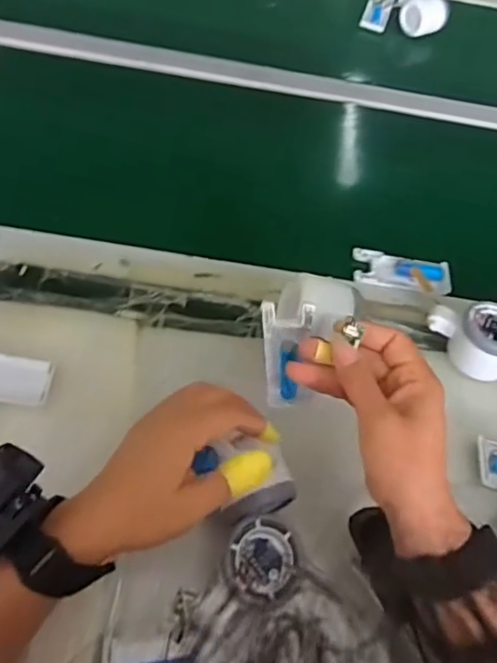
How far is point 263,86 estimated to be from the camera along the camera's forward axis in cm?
78.7

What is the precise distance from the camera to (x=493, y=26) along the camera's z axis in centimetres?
92.6

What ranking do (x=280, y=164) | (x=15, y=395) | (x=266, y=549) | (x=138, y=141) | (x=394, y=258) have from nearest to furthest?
(x=266, y=549) < (x=15, y=395) < (x=394, y=258) < (x=138, y=141) < (x=280, y=164)

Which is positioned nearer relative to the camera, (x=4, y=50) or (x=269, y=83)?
(x=4, y=50)

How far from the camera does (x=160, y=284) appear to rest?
1.830 feet

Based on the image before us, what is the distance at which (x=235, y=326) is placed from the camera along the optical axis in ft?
1.82

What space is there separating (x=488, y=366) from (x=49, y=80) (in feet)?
1.93

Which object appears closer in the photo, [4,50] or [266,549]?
[266,549]

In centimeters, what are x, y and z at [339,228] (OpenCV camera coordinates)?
(14.0, -15.8, 84.1)

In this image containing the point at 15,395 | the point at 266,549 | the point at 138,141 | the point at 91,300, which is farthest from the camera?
the point at 138,141

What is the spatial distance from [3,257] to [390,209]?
537mm

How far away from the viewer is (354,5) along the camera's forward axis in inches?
32.77

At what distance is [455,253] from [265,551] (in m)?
0.53

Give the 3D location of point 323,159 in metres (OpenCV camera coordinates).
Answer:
(0.115, -0.263, 0.822)

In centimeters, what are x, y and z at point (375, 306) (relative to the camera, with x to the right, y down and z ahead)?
(13.5, -2.8, 59.6)

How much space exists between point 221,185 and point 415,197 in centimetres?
28.9

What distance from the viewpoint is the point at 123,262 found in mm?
559

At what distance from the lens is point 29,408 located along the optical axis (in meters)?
0.47

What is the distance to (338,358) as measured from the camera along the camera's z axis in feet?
1.25

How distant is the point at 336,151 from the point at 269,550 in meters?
0.59

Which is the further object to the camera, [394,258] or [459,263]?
[459,263]

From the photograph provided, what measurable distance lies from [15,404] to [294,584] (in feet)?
0.82

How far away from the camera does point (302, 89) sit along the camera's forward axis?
0.80 meters
